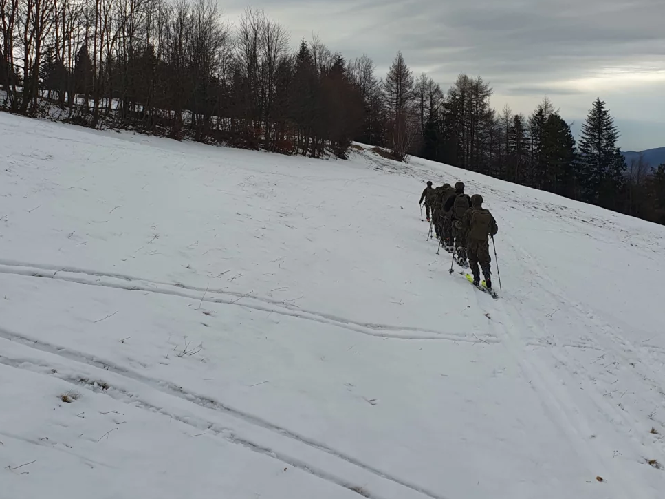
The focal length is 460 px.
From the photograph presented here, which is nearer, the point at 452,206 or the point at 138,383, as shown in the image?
the point at 138,383

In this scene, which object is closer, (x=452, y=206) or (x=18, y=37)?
(x=452, y=206)

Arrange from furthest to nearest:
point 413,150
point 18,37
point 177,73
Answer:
point 413,150, point 177,73, point 18,37

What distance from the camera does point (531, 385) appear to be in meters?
7.04

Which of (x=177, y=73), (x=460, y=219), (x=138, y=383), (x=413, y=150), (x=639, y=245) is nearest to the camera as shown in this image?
(x=138, y=383)

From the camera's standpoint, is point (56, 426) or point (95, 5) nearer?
point (56, 426)

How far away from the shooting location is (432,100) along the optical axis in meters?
67.0

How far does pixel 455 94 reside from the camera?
6389 cm

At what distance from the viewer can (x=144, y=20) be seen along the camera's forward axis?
31.6 metres

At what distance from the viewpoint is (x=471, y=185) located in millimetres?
33085

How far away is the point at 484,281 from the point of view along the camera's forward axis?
11.4m

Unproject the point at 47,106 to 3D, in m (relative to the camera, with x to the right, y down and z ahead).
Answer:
(-17.53, -8.81, 28.27)

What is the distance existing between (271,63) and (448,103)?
111ft

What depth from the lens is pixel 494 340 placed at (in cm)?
850

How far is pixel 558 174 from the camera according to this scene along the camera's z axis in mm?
57144

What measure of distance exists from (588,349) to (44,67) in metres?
34.3

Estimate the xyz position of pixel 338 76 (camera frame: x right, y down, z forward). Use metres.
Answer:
(0.56, -17.20, 45.45)

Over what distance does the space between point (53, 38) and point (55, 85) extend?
4392 millimetres

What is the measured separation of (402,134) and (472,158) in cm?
2066

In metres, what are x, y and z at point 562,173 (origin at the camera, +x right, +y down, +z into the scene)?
(28.52, -9.48, 56.86)

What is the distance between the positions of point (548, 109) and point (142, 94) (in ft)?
177

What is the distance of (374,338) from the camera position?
302 inches

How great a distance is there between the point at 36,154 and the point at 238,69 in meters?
24.8
